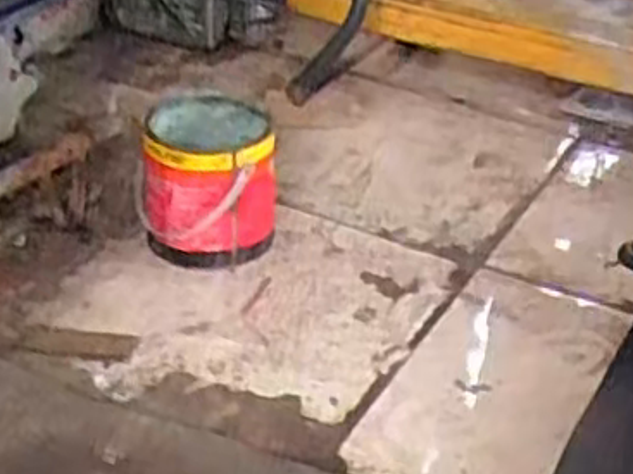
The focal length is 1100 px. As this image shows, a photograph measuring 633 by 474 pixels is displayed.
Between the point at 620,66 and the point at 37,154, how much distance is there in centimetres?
79.4

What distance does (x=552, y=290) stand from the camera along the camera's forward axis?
131.5 centimetres

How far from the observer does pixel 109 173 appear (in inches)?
57.03

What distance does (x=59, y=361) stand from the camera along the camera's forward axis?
1.15 m

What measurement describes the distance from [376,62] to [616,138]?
1.324 feet

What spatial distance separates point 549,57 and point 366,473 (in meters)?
0.77

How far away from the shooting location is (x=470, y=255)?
1389mm

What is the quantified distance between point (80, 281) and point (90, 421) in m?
0.24

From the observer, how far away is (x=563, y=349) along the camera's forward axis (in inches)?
47.66

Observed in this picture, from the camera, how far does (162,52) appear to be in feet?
5.86

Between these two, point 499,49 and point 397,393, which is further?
point 499,49

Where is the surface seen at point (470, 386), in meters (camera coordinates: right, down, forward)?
(0.163, 0.159, 1.155)

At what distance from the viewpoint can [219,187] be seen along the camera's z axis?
1253 millimetres

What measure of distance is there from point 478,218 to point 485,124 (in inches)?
10.50

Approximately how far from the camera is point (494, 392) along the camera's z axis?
1.15 metres

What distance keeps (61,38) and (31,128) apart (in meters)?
0.42

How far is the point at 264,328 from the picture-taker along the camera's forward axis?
4.047 ft

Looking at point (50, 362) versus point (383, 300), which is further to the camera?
point (383, 300)

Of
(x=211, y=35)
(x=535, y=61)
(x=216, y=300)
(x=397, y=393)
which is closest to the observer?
(x=397, y=393)

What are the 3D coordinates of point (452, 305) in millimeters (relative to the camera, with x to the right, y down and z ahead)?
(161, 81, 1286)

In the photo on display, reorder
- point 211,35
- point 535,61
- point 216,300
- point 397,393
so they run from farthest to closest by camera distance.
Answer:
point 211,35 → point 535,61 → point 216,300 → point 397,393

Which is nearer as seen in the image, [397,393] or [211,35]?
[397,393]

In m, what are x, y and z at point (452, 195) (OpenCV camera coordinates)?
(0.185, -0.056, 1.486)
